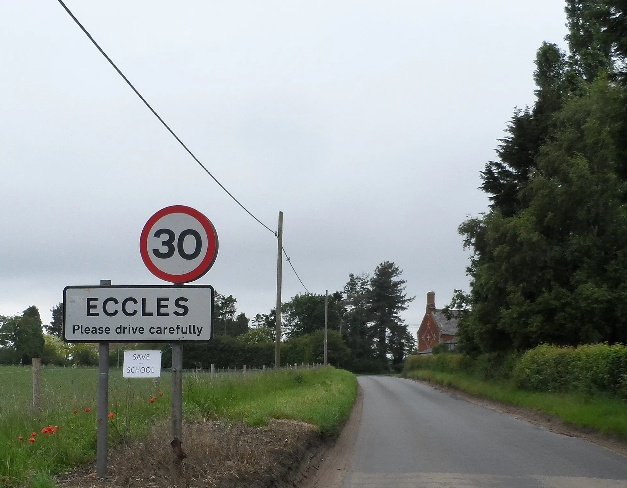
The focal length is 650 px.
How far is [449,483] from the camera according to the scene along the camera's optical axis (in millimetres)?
8328

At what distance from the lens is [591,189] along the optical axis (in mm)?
26487

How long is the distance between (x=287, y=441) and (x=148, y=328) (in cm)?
388

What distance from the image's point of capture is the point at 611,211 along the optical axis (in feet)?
88.6

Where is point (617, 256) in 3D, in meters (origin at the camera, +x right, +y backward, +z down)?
(12.54, -26.69, 0.51)

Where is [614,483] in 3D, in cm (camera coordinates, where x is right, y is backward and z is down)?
(399, -855, 317)

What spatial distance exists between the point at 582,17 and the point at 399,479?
33460mm

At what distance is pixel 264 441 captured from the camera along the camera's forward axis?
875 cm

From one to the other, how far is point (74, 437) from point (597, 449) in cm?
942

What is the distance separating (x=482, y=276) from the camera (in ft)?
96.2

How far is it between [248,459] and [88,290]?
2653mm

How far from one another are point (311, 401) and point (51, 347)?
177 ft

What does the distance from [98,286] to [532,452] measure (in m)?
8.48

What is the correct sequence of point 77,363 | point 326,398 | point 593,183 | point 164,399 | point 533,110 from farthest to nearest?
point 77,363, point 533,110, point 593,183, point 326,398, point 164,399

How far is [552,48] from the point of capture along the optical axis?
124 ft

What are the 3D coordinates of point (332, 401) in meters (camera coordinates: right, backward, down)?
(0.45, -15.81, 3.85)

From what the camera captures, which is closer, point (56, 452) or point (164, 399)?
point (56, 452)

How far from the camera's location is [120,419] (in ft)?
28.5

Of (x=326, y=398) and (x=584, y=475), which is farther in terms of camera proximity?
(x=326, y=398)

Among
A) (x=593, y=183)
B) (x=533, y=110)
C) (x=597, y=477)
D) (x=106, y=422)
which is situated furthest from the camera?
(x=533, y=110)

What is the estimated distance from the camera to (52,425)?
815cm

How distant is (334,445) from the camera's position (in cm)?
1183
